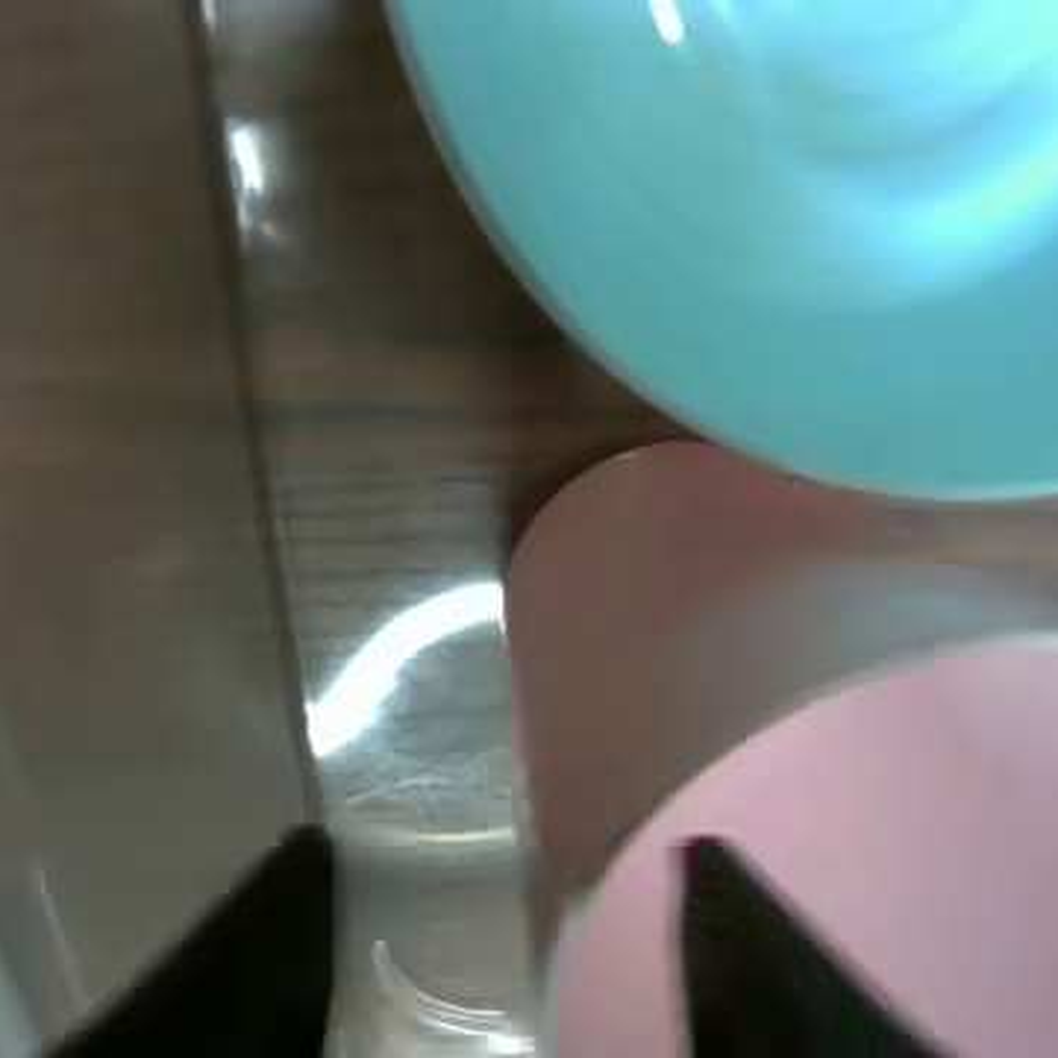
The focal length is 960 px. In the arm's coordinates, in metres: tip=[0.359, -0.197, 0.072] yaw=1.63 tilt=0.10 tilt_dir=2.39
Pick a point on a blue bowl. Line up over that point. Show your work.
Blue bowl: pixel (997, 312)
Spot straight below the gripper: (478, 554)
Gap right in the picture ~ 0.065 m
Gap up in the picture ~ 0.048 m
Picture right, in the arm's axes = (cos(yaw), sin(yaw)) = (cos(1.63), sin(1.63)) = (-0.059, 0.998)
Picture up, in the arm's axes = (-sin(yaw), cos(yaw)) = (-0.998, -0.059)
Move = gap right * picture right + gap up * picture up = 0.065 * (-0.059, 0.998) + 0.048 * (-0.998, -0.059) = (-0.052, 0.062) m
Goal = tip + move = (0.359, -0.197) + (-0.052, 0.062) = (0.307, -0.135) m
Distance to move = sqrt((-0.052)**2 + 0.062**2) = 0.081 m
Already lined up (within 0.02 m)? 0.081 >= 0.02, so no
